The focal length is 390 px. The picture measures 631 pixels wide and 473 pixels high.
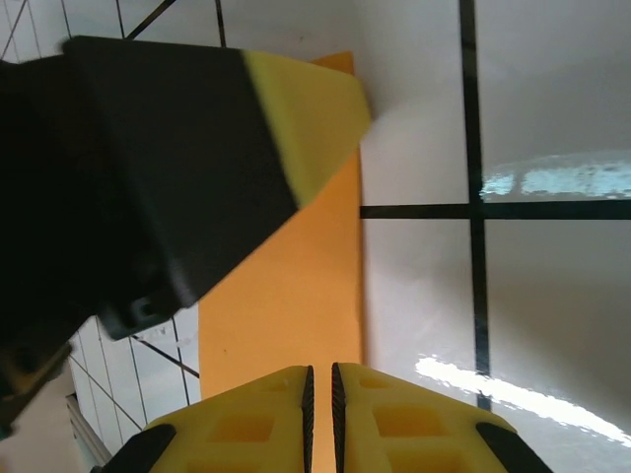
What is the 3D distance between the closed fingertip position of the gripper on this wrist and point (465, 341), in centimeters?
4.2

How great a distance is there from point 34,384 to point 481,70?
0.113 metres

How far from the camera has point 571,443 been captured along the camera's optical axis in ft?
0.300

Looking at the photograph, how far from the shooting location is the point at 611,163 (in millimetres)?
76

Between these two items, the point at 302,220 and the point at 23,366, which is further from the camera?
the point at 302,220

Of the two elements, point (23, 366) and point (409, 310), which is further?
point (409, 310)

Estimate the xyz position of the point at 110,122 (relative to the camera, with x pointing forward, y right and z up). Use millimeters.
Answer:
(68, -36, 21)

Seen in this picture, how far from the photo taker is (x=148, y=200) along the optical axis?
70mm

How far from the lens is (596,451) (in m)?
0.088

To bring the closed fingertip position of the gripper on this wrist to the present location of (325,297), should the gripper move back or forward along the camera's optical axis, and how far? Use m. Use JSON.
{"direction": "forward", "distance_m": 0.049}

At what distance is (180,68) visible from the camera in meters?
0.076

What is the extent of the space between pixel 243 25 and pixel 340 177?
74 mm

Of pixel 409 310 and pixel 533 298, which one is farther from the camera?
pixel 409 310

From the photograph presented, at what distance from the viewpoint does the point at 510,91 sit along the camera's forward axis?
86mm

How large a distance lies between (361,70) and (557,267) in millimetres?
74

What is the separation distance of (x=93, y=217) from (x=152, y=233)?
15 mm

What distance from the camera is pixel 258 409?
7.0cm

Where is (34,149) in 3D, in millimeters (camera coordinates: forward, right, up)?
(73, -53, 17)

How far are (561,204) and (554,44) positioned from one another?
0.108 feet

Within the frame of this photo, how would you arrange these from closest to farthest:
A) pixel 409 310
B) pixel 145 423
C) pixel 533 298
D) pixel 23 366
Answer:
pixel 23 366, pixel 533 298, pixel 409 310, pixel 145 423

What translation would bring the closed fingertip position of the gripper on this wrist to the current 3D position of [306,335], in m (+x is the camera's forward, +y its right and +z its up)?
(0.061, -0.006, -0.003)

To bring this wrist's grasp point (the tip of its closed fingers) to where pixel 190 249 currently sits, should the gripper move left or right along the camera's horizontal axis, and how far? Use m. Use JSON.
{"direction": "left", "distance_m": 0.026}

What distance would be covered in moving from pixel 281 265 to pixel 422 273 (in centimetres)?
6.2

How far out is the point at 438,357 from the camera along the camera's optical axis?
0.113 m

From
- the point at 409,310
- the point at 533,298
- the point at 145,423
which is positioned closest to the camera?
the point at 533,298

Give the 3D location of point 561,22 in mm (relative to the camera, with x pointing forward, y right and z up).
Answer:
(77, 49, 44)

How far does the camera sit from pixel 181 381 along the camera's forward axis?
0.262 meters
